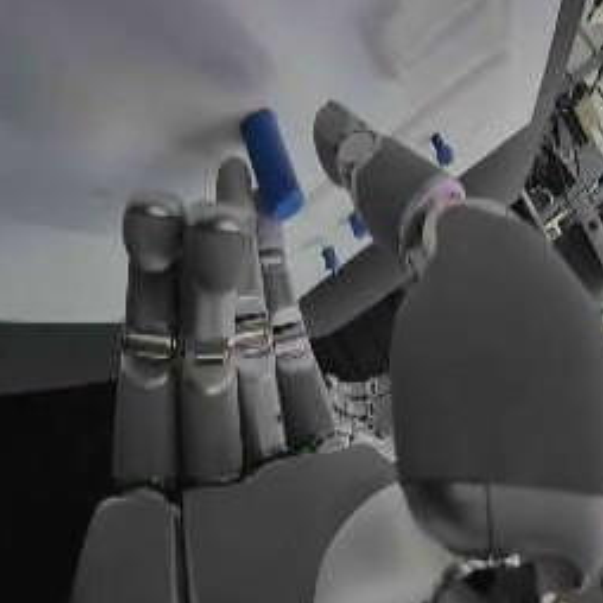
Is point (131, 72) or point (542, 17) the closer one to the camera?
point (131, 72)

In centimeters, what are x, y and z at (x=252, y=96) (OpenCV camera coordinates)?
(-2.4, -7.3, 13.1)

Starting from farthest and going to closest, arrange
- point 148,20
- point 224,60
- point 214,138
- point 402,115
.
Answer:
point 402,115 → point 214,138 → point 224,60 → point 148,20

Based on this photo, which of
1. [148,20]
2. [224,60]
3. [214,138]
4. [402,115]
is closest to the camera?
[148,20]

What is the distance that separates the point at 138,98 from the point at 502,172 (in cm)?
45.8

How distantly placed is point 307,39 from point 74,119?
0.320ft

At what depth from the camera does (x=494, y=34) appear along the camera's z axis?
143 mm

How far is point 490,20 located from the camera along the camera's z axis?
132 mm

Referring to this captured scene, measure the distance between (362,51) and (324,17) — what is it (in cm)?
2.9

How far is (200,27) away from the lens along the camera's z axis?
94 mm

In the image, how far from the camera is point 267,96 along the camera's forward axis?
135 millimetres

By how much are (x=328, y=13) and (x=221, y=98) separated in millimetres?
54

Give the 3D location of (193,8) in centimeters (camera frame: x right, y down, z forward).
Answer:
(-4.0, -7.8, 8.8)

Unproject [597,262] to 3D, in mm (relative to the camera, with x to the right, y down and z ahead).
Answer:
(1189, -99, 934)

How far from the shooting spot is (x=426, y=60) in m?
0.148

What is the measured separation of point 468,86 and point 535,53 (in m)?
0.070

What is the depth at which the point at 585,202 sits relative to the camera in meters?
0.923

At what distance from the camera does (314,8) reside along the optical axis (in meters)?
0.105

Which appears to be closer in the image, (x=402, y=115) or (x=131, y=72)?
(x=131, y=72)

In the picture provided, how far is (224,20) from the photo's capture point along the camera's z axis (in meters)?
0.096

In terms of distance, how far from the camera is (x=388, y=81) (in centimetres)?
15.5

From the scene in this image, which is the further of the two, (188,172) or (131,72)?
(188,172)

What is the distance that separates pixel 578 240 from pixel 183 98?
1.449 m
